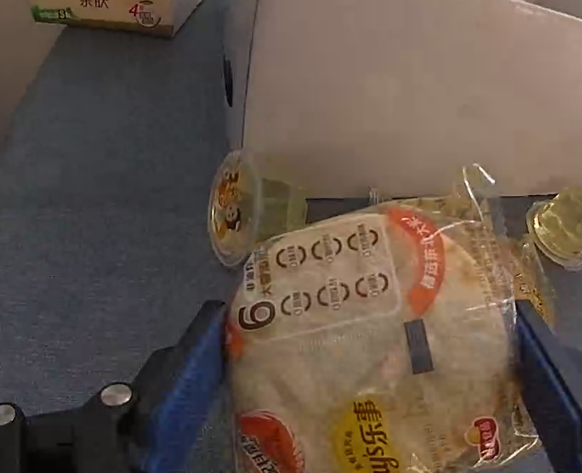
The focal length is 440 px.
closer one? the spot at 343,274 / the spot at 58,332 The nearer one is the spot at 343,274.
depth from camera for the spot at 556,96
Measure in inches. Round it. Maybe 7 inches.
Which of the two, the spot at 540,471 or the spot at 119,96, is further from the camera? Farther: the spot at 119,96
